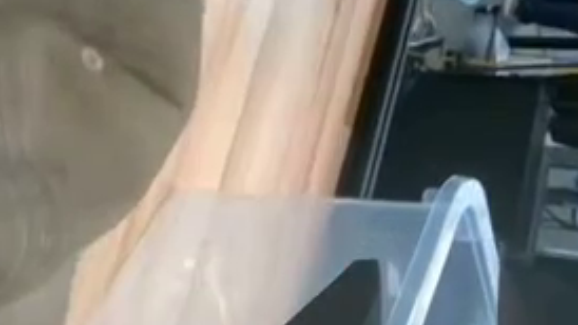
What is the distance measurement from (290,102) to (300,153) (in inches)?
1.42

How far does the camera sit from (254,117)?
39.9cm

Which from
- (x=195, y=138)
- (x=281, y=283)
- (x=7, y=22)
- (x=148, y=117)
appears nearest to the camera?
(x=7, y=22)

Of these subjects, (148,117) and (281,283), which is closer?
(148,117)

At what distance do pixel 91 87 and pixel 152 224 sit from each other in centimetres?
13.4

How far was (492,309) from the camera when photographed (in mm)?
333

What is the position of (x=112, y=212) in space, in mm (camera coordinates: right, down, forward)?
(-53, 15, 220)

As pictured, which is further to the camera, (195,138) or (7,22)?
(195,138)

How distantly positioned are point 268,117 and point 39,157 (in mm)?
221

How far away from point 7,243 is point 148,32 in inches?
3.68

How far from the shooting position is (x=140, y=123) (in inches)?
8.86

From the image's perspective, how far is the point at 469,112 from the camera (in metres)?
2.312

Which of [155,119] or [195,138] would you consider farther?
[195,138]

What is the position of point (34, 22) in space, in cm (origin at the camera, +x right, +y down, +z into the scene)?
(-7.1, -4.0, 20.6)

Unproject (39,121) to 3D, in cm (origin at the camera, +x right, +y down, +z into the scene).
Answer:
(-6.8, -1.1, 20.1)

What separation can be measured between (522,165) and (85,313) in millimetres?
2052

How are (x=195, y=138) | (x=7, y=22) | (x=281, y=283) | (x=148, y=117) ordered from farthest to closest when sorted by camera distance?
(x=195, y=138)
(x=281, y=283)
(x=148, y=117)
(x=7, y=22)

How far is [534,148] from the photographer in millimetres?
2216

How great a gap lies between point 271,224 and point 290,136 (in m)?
0.127

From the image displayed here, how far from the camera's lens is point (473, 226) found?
0.933ft

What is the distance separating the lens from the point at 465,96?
7.666 feet

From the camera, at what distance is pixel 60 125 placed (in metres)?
0.207

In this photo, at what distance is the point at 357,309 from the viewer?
0.275 feet
